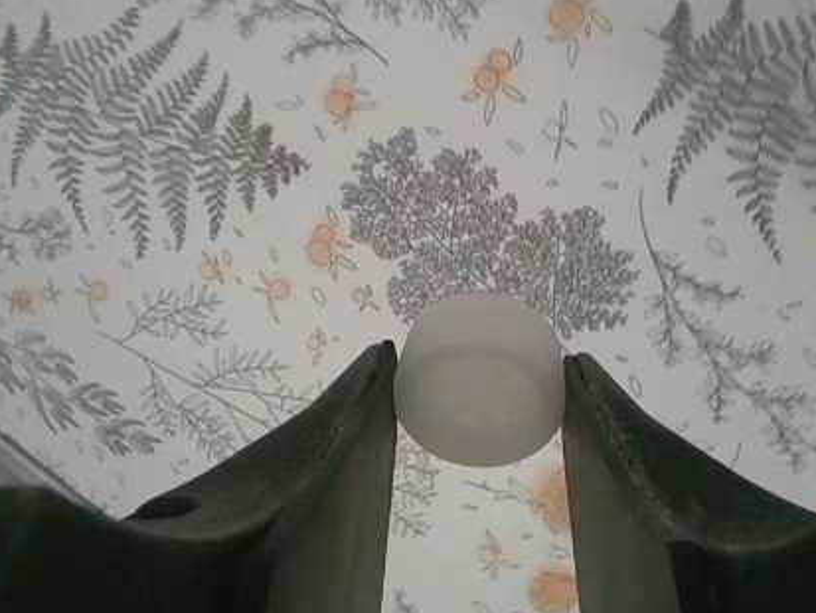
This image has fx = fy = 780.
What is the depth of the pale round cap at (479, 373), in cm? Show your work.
True size ~ 3.2 cm
Edges: (479, 291), (479, 467)
Apparent size = 467 - 291 = 176 px
Depth = focal length * true size / apparent size = 780 * 3.2 / 176 = 14.2 cm
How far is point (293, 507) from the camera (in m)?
0.075
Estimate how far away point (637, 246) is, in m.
0.285
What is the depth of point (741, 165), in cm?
27.4
